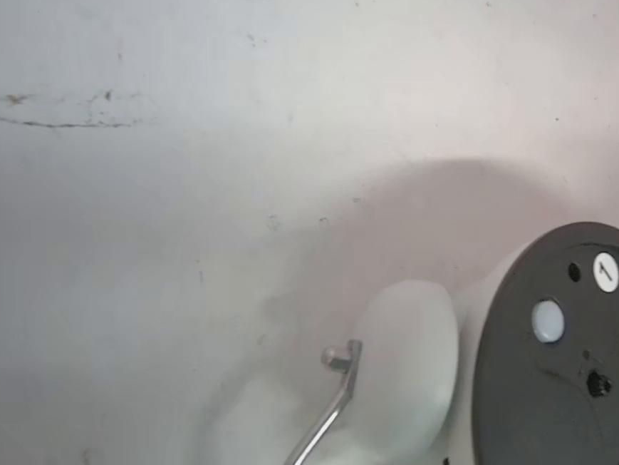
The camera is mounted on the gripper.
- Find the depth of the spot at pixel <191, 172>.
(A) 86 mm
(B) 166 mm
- (B) 166 mm
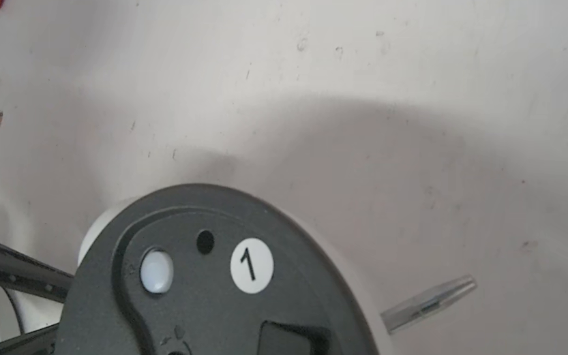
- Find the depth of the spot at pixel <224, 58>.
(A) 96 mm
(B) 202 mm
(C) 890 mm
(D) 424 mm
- (B) 202 mm
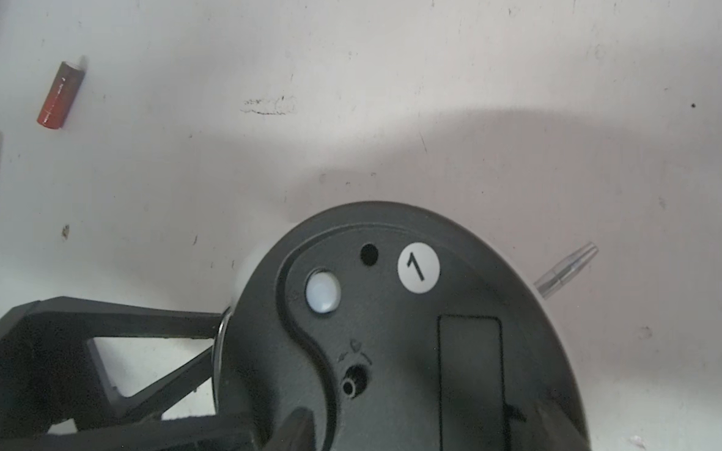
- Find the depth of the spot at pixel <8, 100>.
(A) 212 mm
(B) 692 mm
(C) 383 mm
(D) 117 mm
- (C) 383 mm
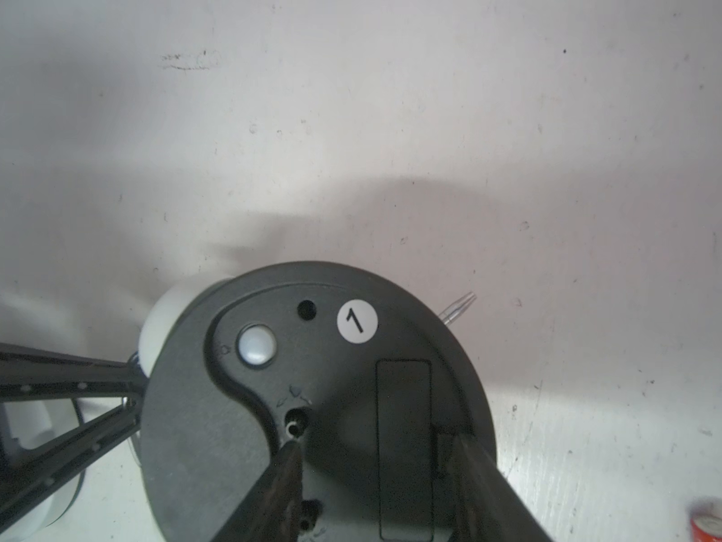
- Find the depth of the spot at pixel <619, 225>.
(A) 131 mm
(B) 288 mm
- (A) 131 mm
